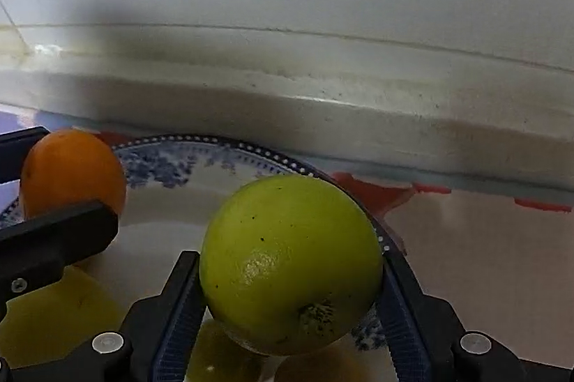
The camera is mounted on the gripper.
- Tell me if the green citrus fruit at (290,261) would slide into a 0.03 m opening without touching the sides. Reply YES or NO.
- NO
